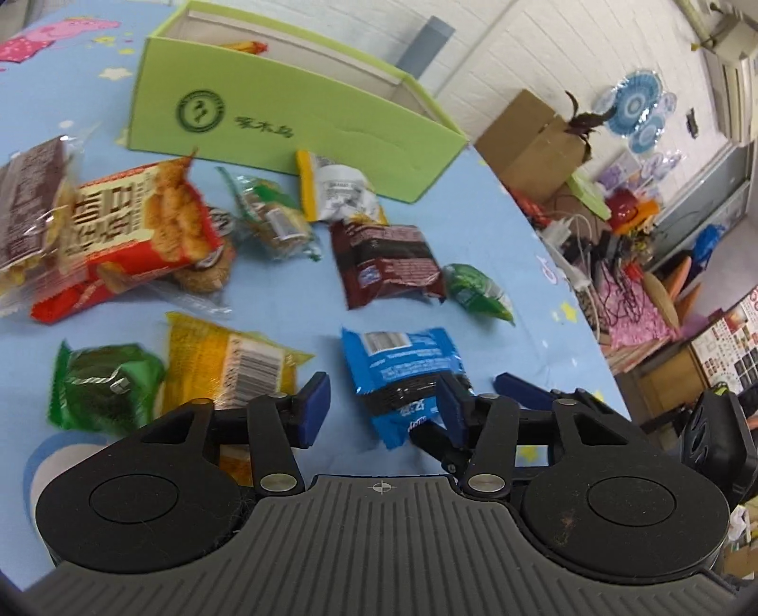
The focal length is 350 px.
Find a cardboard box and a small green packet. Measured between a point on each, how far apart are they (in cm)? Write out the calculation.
Cardboard box: at (527, 146), depth ≈ 81.8 cm
Small green packet: at (469, 287), depth ≈ 28.4 cm
Offset across the image ≈ 49.1 cm
Depth offset = 81.8 − 28.4 = 53.4 cm
Straight-line distance = √(offset across the image² + depth offset²) = √(49.1² + 53.4²) = 72.5 cm
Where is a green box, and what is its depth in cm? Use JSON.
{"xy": [317, 95], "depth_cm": 22.1}
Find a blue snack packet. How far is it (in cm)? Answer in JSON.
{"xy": [396, 368], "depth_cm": 19.1}
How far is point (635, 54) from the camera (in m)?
0.73
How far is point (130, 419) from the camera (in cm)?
9.9
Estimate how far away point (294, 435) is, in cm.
9.5
